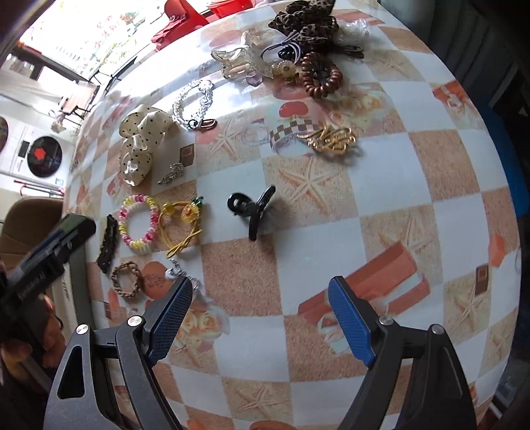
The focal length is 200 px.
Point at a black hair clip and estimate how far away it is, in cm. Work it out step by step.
Location: (240, 203)
Edge pixels: (228, 199), (262, 213)
Apparent span = √((262 - 228)² + (213 - 199)²) = 37 px
True span ≈ 2.7 cm
Depth = focal length · true span / apparent span = 200 · 2.7 / 37 = 14.6 cm
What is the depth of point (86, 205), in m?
0.269
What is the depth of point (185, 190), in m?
0.187
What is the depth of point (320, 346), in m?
0.130
